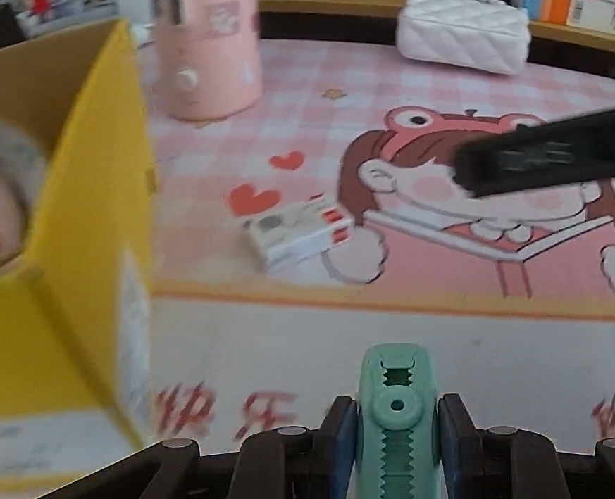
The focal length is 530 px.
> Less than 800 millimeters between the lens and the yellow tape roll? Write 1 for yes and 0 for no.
No yellow tape roll in view.
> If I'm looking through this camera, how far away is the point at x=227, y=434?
210 millimeters.
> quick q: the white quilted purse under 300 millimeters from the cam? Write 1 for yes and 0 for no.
0
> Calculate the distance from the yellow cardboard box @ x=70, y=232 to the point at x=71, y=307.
25 millimeters.
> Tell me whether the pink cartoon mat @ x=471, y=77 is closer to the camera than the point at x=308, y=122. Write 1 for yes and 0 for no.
0
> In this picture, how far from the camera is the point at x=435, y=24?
438 millimeters.
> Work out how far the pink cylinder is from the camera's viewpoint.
351 millimeters.
